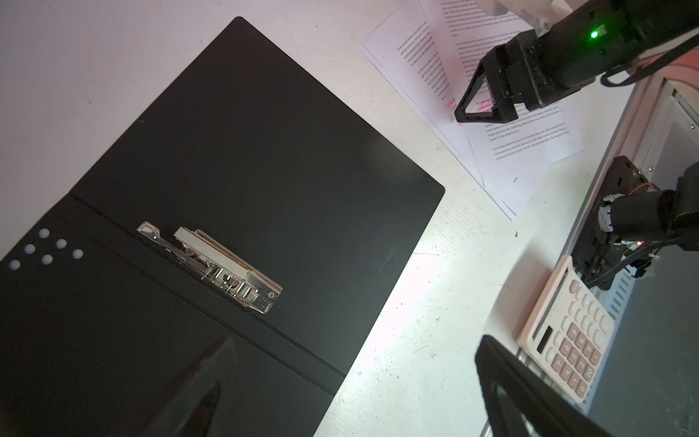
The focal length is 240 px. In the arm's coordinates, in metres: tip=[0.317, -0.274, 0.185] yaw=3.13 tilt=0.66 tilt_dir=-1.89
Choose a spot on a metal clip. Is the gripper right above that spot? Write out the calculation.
Metal clip: at (222, 267)
Where the gripper would land: (312, 293)
Offset right in the image ≈ -0.089 m
Offset up in the image ≈ 0.026 m
Image right, in the arm's axes = (cos(yaw), sin(yaw)) = (cos(3.13), sin(3.13)) = (-1.000, 0.012)
Image up, in the arm's axes = (-sin(yaw), cos(yaw)) = (-0.012, -1.000)
Move = offset right × image right + offset up × image up = -0.089 × (-1.000, 0.012) + 0.026 × (-0.012, -1.000) = (0.089, -0.027) m
New position = tip + move = (0.317, -0.274) + (0.089, -0.027) = (0.406, -0.301) m
Distance to move = √(0.089² + (-0.027)²) = 0.093 m
Lined up (within 0.02 m)? 0.093 ≥ 0.02, so no
